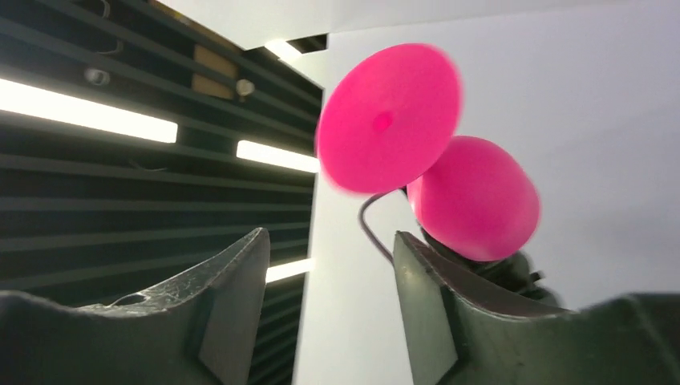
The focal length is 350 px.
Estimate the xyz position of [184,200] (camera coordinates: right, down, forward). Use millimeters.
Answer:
(-858, 50, 1952)

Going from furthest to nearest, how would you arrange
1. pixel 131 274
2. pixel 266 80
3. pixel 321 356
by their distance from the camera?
pixel 266 80 > pixel 131 274 > pixel 321 356

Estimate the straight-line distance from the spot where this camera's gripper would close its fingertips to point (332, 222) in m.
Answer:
0.677

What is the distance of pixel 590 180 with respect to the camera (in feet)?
2.084

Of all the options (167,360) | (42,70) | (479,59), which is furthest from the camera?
(42,70)

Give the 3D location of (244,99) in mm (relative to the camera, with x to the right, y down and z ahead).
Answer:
(-596, -588, 2220)

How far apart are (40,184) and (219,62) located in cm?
108.9

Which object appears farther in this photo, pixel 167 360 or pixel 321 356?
pixel 321 356

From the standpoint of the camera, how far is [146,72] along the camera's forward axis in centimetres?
165.8

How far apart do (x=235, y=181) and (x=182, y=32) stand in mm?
907

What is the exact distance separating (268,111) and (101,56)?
3.592 feet

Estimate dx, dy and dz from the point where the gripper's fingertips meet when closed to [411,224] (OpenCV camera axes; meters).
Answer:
(0.159, 0.049, 0.583)

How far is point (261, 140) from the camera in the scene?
2414 mm

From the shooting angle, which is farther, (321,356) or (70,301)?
(70,301)

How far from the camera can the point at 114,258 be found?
1.650 metres

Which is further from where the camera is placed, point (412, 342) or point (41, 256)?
point (41, 256)

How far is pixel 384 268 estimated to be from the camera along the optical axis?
75.8 cm

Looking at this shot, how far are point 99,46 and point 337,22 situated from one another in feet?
4.072

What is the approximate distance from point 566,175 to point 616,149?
88 mm

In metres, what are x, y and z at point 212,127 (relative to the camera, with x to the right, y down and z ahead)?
(-0.734, -0.380, 2.036)

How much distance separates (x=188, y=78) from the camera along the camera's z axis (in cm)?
185.1

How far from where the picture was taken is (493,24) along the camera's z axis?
70.9 cm

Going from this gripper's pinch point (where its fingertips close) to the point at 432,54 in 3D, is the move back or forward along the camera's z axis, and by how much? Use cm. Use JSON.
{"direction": "forward", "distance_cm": 2.2}

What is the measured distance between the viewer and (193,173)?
1974mm

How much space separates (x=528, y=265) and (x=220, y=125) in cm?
199.6

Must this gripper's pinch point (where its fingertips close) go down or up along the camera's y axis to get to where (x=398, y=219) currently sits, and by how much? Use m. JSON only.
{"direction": "down", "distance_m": 0.040}

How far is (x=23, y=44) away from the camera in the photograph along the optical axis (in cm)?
126.9
